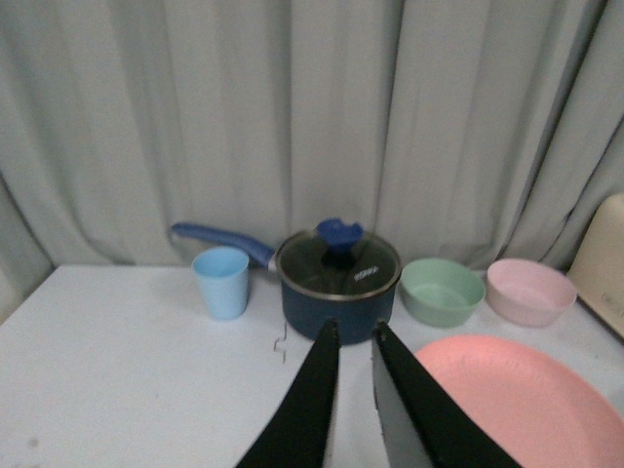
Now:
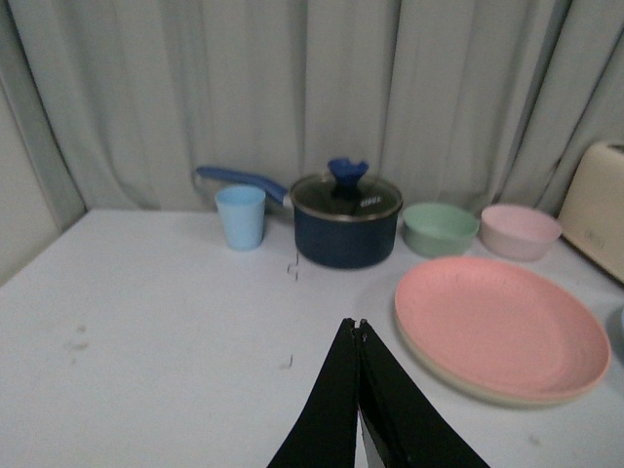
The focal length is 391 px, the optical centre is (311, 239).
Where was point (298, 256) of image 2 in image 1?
[286, 328]
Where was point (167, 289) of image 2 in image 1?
[137, 377]
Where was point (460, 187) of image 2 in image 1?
[463, 240]
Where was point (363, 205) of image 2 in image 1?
[357, 278]
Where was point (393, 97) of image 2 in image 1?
[390, 151]
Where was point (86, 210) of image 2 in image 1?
[53, 266]
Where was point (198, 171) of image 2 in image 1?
[174, 228]
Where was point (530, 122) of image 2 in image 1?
[542, 174]
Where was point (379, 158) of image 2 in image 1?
[375, 212]
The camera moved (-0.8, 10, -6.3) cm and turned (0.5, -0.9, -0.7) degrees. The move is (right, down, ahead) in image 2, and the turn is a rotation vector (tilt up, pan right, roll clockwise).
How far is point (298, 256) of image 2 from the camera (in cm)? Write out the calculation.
In image 1: (286, 328)
Lens distortion: small
Without the rotation = (286, 328) rotated by (-0.5, 0.9, 0.7) degrees = (291, 331)
Shift in y = 331 − 256 = 75 px
Pixels from centre = 331 − 239 = 92 px
Depth = (focal length × move down − pixels from centre × move ahead) ÷ shift = (391 × 10 − 92 × (-6.3)) ÷ 75 = (3910 − (-579.6)) ÷ 75 = 4489.6 ÷ 75 = 59.9 cm
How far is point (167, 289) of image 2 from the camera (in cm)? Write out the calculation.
In image 1: (137, 377)
Lens distortion: small
Without the rotation = (137, 377) rotated by (-0.5, 0.9, 0.7) degrees = (142, 378)
Shift in y = 378 − 289 = 89 px
Pixels from centre = 378 − 239 = 139 px
Depth = (focal length × move down − pixels from centre × move ahead) ÷ shift = (391 × 10 − 139 × (-6.3)) ÷ 89 = (3910 − (-875.7)) ÷ 89 = 4785.7 ÷ 89 = 53.8 cm
